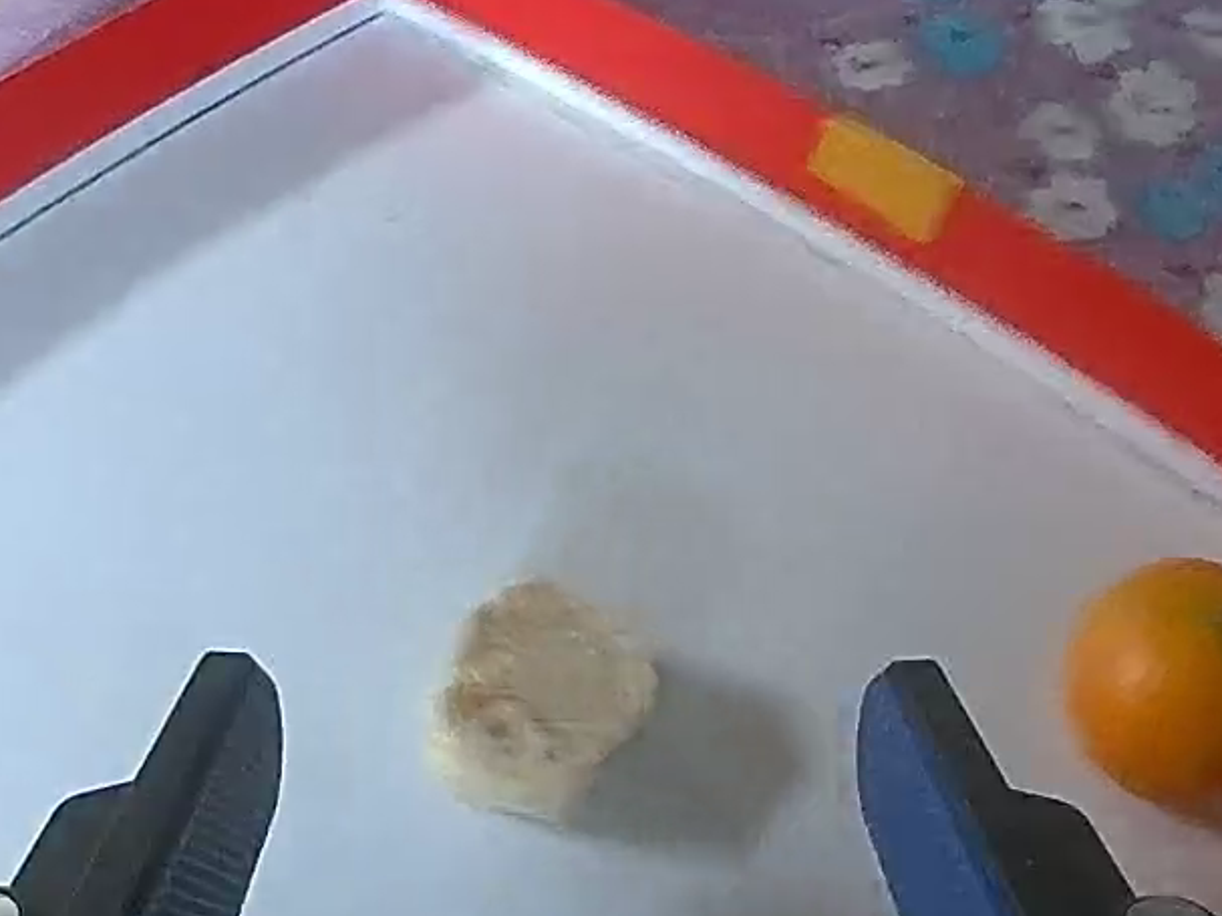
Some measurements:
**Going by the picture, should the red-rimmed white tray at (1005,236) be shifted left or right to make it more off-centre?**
Right.

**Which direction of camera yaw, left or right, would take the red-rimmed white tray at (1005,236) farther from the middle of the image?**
Left.

